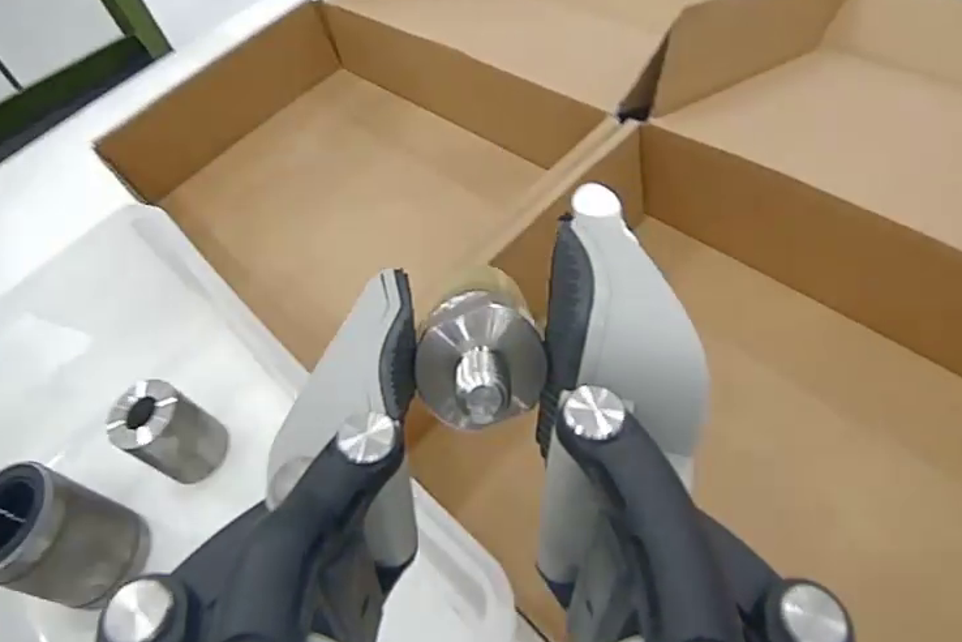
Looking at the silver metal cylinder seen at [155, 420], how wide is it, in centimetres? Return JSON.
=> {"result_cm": 3.7}
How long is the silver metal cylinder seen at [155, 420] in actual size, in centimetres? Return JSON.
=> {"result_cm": 6.0}
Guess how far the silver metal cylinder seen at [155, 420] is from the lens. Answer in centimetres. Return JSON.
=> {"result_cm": 30.2}
